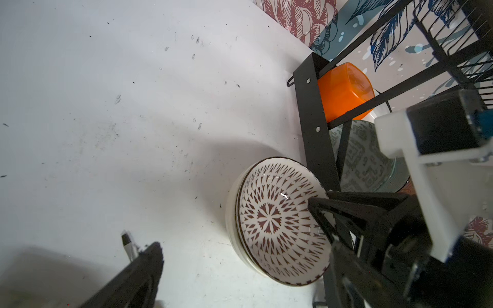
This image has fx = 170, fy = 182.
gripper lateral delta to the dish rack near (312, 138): 11.5 centimeters right.
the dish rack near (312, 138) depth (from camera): 28.7 centimeters.
